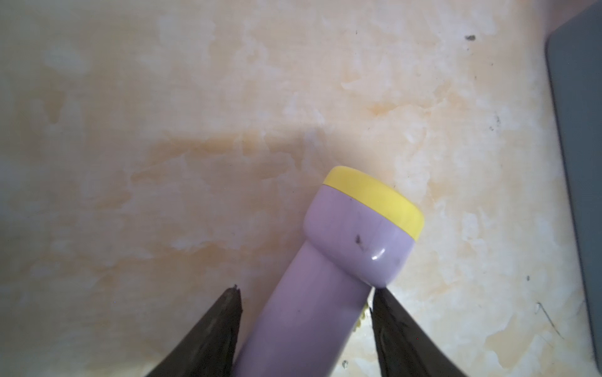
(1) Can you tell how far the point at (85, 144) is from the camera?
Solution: about 93 mm
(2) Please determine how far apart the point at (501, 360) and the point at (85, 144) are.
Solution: about 263 mm
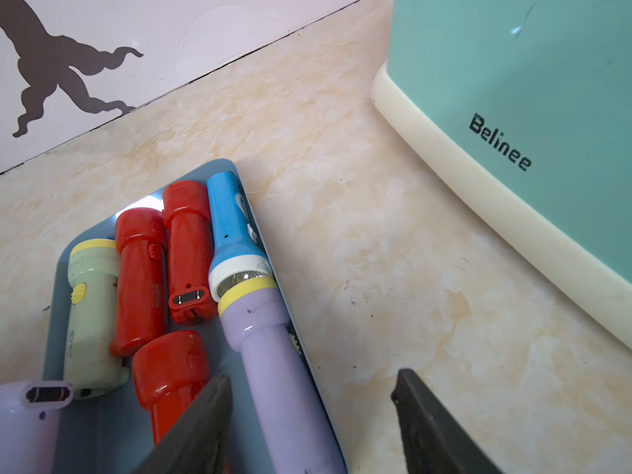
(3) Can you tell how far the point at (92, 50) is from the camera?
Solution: about 418 mm
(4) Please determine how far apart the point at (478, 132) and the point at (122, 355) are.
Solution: about 298 mm
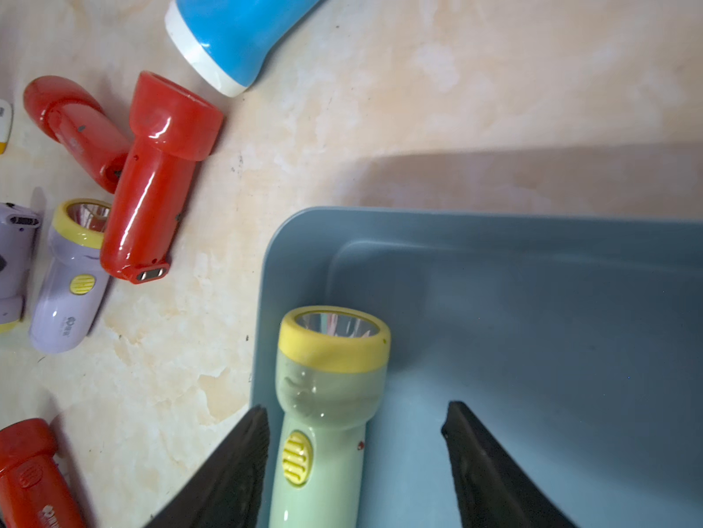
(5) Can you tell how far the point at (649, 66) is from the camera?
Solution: about 101 mm
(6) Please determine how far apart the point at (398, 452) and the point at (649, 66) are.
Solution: about 176 mm
